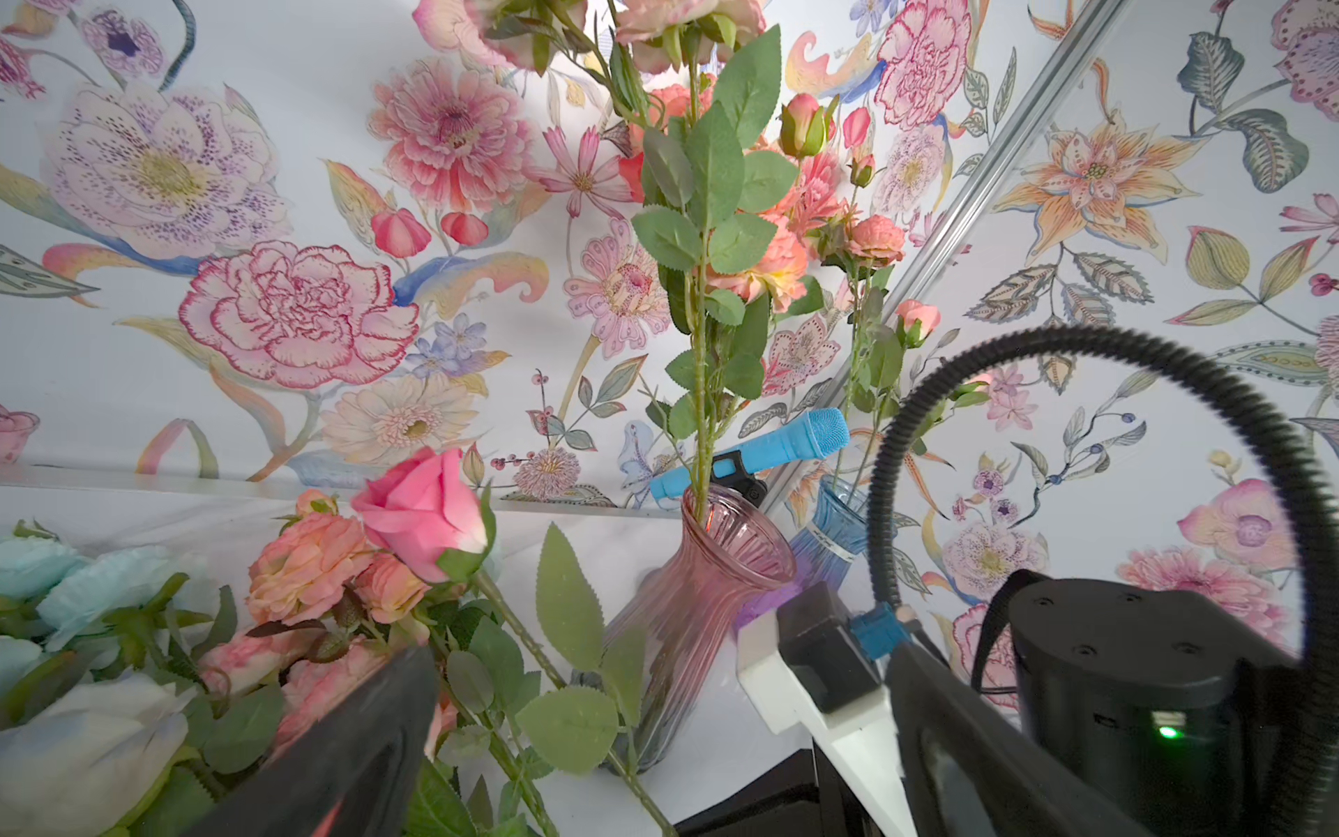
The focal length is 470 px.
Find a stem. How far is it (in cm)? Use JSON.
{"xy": [295, 446], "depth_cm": 44.8}
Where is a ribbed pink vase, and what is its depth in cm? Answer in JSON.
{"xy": [732, 562], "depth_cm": 30.9}
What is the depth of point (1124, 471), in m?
0.581
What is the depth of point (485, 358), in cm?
49.8
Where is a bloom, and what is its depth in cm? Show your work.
Position in the image: (304, 323)
Edges: (291, 386), (304, 248)
Size in pixels = sqrt((304 - 291)^2 + (386 - 248)^2) = 139 px
Real size: about 11.8 cm
Distance from the camera = focal length * real size / size in pixels = 470 * 11.8 / 139 = 39.9 cm
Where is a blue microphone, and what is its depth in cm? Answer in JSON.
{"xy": [816, 434], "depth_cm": 47.5}
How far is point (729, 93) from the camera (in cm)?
24.5
